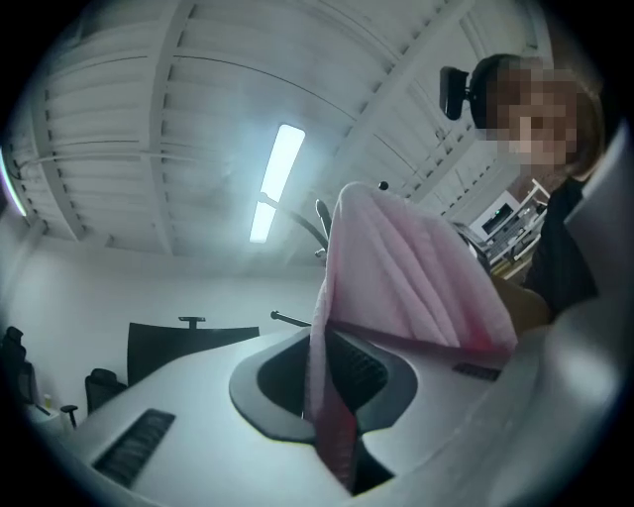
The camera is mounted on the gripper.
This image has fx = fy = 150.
**Question:** From this vantage point, how far off is the spot at x=385, y=140?
**Answer:** 132 centimetres, roughly.

**Question:** Find the depth of the spot at x=275, y=283.
**Answer:** Somewhere near 217 centimetres.

**Question:** Which of the two, the spot at x=243, y=154 or the spot at x=259, y=261, is further from the camera?
**Answer:** The more distant is the spot at x=259, y=261.

**Question:** Give the depth of the spot at x=290, y=244 relative to the camera.
**Answer:** Around 218 centimetres.

**Question:** Between the spot at x=420, y=196 and the spot at x=203, y=234, which is at greater depth?
**Answer:** Probably the spot at x=420, y=196.

**Question:** What's the straight distance from the spot at x=275, y=283 over to the spot at x=290, y=244?
**Answer:** My estimate is 64 centimetres.

